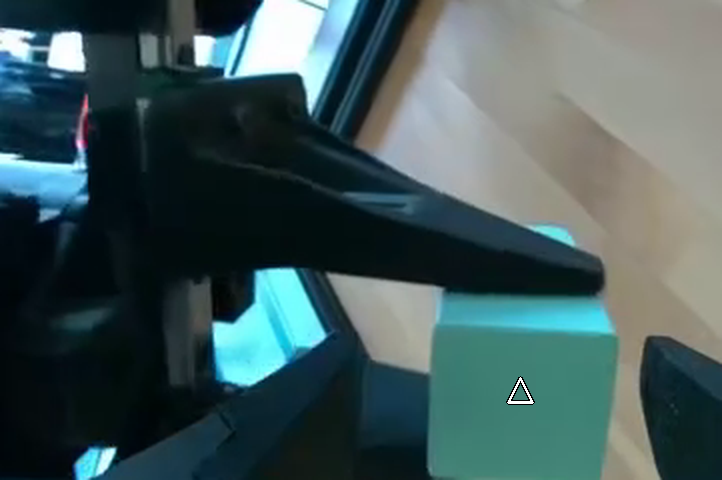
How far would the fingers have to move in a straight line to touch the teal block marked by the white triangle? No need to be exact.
7 mm
